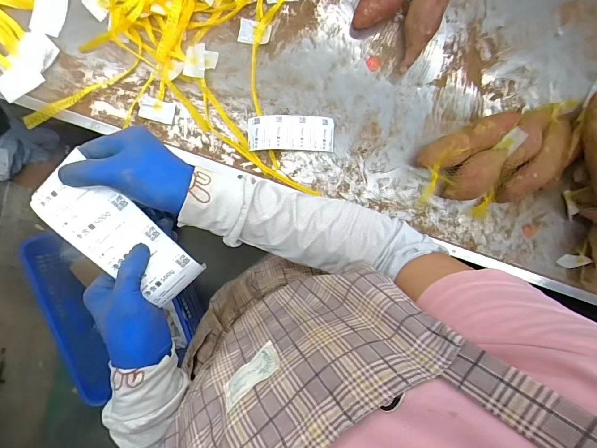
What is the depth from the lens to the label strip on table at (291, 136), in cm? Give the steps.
Opposite edges: (247, 132), (333, 134)
Actual size parallel to the image plane ~ 15.1 cm
Apparent size = sqrt((333 - 247)**2 + (134 - 132)**2) = 86 px
Focal length ~ 340 px
Distance from the camera = focal length * actual size / apparent size = 340 * 15.1 / 86 = 59.7 cm
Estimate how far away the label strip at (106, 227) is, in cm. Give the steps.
Opposite edges: (49, 175), (178, 294)
Actual size parallel to the image plane ~ 17.1 cm
Apparent size = sqrt((178 - 49)**2 + (294 - 175)**2) = 176 px
Distance from the camera = focal length * actual size / apparent size = 340 * 17.1 / 176 = 33.0 cm
